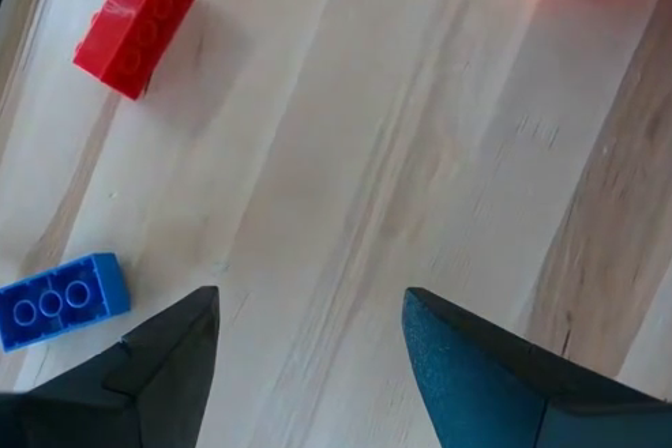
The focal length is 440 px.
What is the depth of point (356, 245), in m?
0.20
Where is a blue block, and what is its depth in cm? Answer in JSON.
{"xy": [57, 300], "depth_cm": 22.1}
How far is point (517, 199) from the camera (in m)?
0.19
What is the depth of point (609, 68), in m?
0.18
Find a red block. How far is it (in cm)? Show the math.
Pixel: (134, 34)
Edges: (100, 10), (167, 46)
Apparent size = sqrt((167 - 100)^2 + (46 - 10)^2) = 76 px
Actual size: about 3.5 cm
Depth = focal length * actual size / apparent size = 440 * 3.5 / 76 = 20.3 cm
